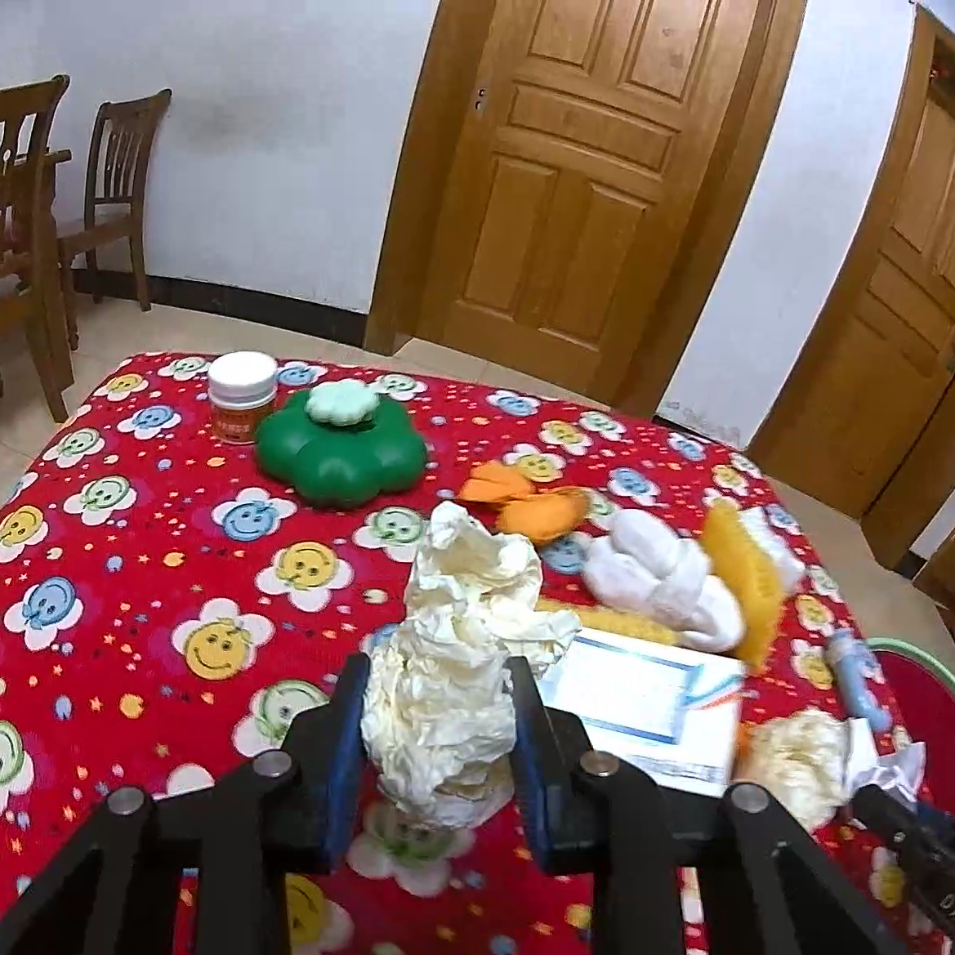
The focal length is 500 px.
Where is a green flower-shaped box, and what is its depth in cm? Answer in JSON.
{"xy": [337, 466], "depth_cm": 24.4}
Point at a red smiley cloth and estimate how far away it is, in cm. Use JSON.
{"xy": [129, 628], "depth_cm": 17.5}
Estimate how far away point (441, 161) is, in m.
1.250
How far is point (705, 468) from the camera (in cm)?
37.7
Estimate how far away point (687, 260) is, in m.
1.211
